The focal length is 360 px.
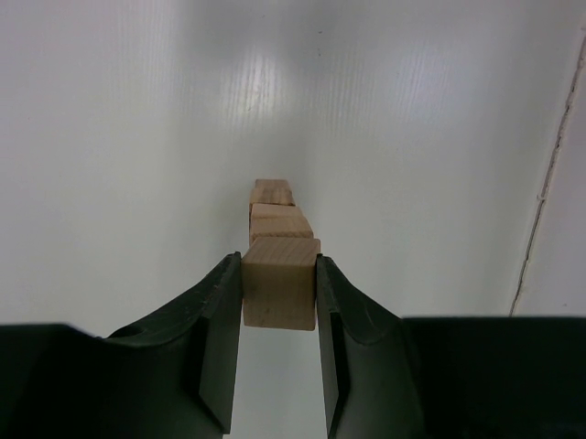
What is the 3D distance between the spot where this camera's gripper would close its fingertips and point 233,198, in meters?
0.204

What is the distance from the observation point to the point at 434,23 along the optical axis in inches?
12.57

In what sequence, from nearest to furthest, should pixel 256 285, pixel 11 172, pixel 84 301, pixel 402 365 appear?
1. pixel 402 365
2. pixel 256 285
3. pixel 11 172
4. pixel 84 301

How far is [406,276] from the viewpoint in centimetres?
37.9

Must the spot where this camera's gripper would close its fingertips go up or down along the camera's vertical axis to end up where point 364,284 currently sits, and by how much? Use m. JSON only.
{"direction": "down", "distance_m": 0.050}

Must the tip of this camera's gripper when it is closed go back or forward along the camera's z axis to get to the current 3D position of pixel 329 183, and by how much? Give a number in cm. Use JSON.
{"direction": "forward", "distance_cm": 19.8}

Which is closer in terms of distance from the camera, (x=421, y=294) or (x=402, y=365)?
(x=402, y=365)

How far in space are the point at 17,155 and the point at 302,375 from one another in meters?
0.352

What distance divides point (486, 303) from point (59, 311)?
449 millimetres

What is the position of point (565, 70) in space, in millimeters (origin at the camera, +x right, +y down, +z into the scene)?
(257, -143, 340)

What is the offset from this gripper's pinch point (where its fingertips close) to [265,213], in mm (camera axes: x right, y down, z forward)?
(-10, -22, 49)

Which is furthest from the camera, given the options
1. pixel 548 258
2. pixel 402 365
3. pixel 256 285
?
pixel 548 258

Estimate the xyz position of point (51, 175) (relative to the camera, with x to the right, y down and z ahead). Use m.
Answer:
(-0.222, -0.041, 0.322)

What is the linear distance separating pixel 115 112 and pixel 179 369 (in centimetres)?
31.0

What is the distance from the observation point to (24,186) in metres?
0.322

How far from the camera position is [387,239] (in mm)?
367

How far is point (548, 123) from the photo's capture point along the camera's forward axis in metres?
0.352

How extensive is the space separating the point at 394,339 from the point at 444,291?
38.2cm

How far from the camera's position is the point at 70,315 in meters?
0.356

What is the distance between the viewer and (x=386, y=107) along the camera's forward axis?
0.334m

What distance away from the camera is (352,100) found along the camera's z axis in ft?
1.082

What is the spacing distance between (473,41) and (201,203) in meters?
0.293

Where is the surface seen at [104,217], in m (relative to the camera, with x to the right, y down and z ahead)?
(-0.180, -0.003, 0.335)

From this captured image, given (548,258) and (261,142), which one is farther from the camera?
(548,258)

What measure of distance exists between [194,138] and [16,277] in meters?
0.220

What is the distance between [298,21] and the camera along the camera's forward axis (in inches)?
12.17

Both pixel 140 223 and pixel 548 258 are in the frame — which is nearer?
pixel 140 223
